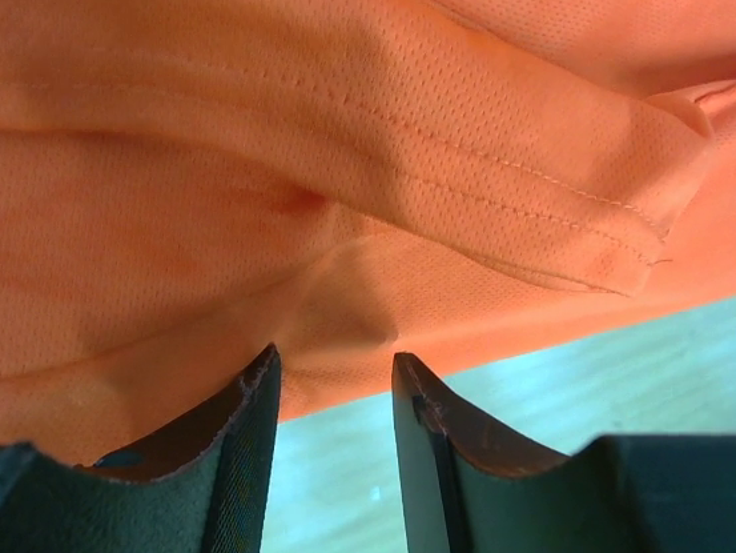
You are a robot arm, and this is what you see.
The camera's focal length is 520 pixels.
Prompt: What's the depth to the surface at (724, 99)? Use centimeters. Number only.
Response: 17

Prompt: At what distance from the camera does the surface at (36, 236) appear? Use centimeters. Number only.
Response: 10

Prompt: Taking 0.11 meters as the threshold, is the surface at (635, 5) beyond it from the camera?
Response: Yep

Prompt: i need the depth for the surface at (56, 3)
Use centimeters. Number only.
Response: 9

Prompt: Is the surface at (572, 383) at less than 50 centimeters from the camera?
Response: Yep

